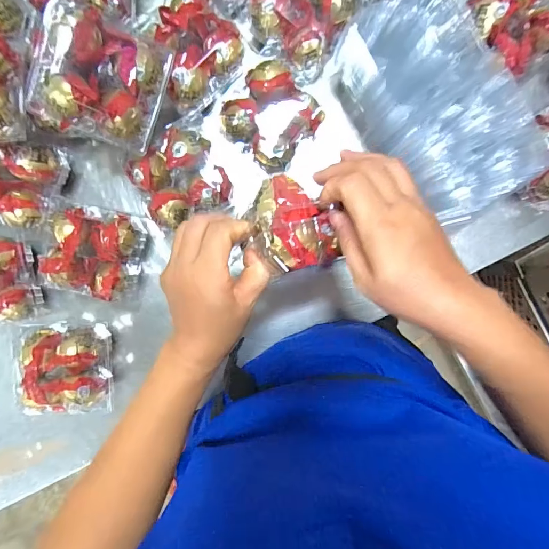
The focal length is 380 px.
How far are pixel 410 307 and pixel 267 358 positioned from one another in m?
0.208

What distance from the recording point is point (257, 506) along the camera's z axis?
0.215 metres

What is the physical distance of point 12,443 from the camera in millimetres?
504

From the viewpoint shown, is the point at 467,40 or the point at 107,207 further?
the point at 107,207

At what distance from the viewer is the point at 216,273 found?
276 millimetres

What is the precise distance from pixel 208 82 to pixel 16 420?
509 mm

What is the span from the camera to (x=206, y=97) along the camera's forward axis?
477 mm

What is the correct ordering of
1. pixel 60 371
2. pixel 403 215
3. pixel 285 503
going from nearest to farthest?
pixel 285 503 < pixel 403 215 < pixel 60 371

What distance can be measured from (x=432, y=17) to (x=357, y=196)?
0.320 metres

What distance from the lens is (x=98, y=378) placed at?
46.7 centimetres

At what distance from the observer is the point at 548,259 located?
1.811ft

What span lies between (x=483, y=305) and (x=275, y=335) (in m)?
0.304

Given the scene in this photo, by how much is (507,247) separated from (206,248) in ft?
1.428

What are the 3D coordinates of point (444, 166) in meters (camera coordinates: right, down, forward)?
(0.191, -0.120, 0.438)

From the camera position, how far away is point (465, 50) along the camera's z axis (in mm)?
417

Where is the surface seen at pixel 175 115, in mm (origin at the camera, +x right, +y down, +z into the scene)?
(-120, -190, 470)

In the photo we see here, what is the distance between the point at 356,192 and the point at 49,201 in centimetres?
40.2

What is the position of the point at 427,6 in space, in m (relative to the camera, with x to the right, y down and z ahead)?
(0.167, -0.291, 0.435)

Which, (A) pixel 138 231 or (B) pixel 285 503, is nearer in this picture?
(B) pixel 285 503

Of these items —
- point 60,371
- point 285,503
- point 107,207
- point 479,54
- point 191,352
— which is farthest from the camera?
point 107,207

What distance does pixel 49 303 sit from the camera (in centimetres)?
50.3

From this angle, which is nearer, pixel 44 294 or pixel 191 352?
pixel 191 352

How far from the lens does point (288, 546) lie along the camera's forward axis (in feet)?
0.618
